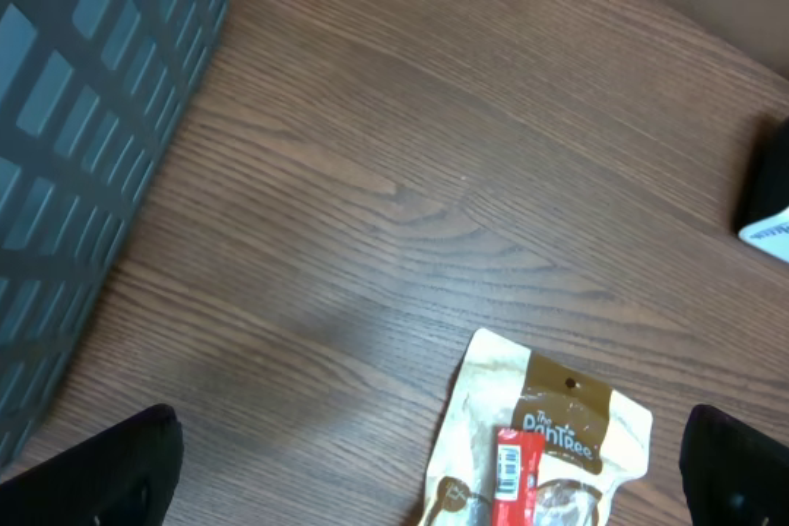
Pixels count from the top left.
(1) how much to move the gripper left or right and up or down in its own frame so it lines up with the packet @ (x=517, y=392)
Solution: 0.064 m right / 0.149 m down
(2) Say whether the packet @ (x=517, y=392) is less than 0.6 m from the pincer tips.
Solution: Yes
